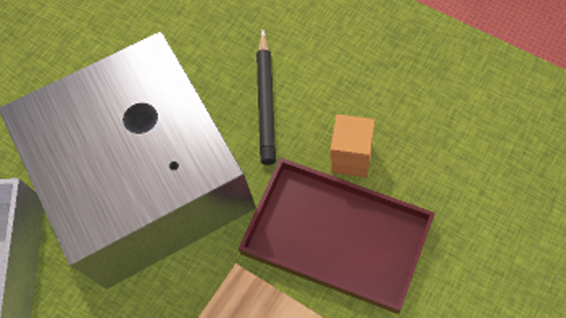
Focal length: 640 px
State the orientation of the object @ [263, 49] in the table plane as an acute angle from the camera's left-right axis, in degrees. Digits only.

88

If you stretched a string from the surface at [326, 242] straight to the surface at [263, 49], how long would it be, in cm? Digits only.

19.8

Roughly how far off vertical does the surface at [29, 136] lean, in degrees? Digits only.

90

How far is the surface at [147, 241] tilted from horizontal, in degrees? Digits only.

90

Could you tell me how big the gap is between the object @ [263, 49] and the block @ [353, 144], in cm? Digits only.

5.0

